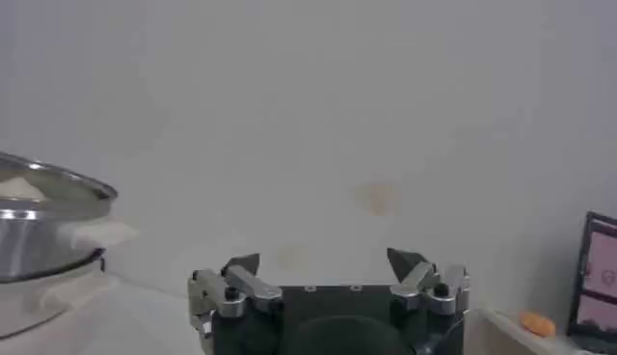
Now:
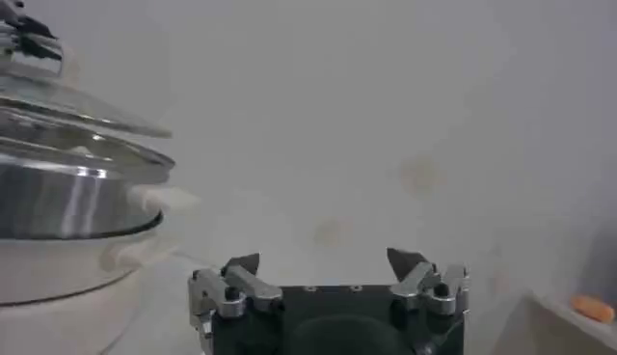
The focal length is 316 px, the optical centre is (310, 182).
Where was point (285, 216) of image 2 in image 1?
[244, 241]
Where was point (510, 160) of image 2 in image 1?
[461, 184]
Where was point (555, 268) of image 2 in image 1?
[506, 286]
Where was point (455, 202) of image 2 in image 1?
[410, 224]
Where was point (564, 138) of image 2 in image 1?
[509, 162]
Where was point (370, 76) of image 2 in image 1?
[326, 104]
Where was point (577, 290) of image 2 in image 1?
[527, 307]
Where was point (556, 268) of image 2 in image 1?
[507, 286]
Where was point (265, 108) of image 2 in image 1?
[224, 134]
